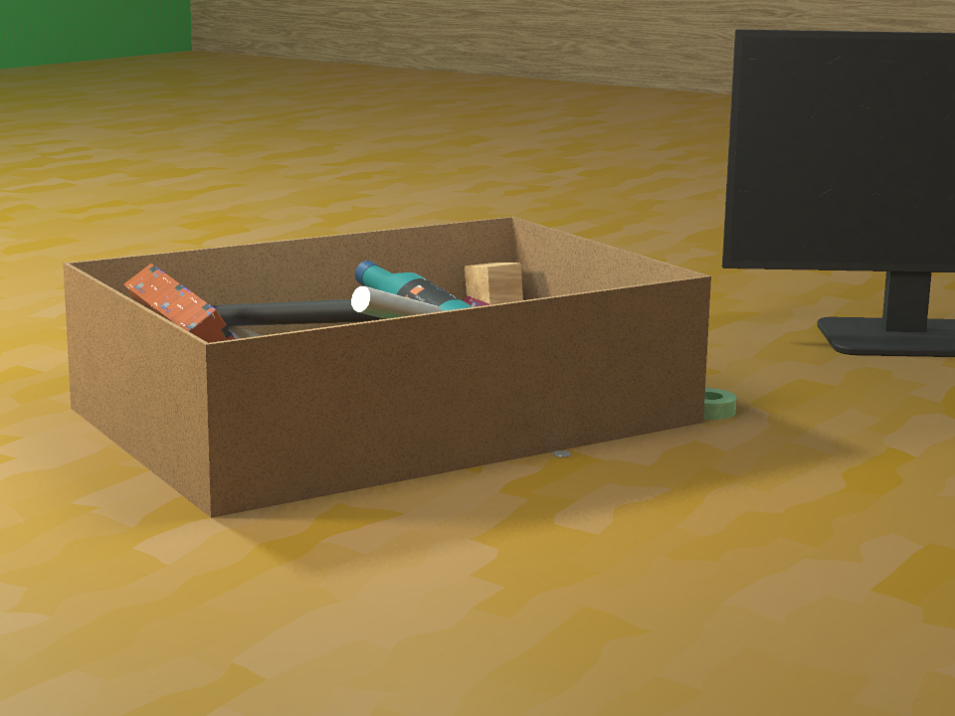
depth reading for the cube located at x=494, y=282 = 2.08 m.
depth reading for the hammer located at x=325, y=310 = 1.79 m.
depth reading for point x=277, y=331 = 2.02 m.
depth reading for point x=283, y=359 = 1.58 m.
